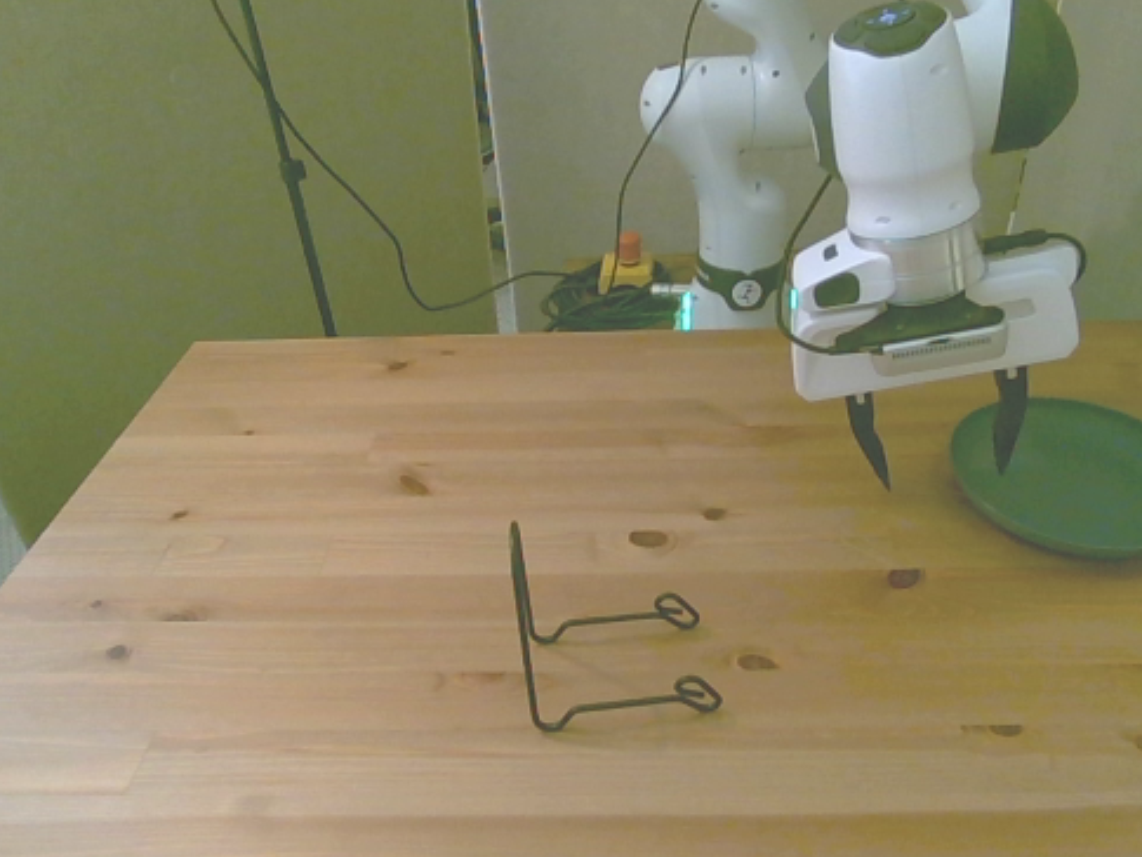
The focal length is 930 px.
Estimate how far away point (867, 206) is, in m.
0.601
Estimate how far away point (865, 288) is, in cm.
62.2
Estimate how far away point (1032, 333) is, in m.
0.642
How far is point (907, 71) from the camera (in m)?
0.546
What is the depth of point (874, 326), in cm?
65.8
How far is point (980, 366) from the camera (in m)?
0.660
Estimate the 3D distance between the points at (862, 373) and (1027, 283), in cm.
12.4
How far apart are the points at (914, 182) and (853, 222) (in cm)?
5.4
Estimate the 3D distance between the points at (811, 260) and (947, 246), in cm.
10.1
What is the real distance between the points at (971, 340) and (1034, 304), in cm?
4.7
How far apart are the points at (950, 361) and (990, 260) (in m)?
0.075
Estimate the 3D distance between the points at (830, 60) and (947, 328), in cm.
20.3
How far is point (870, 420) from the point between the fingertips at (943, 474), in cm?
8.4
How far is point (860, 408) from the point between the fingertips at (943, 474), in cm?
9.7
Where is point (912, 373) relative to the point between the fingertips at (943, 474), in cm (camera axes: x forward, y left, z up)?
-6.2, 4.5, 7.8
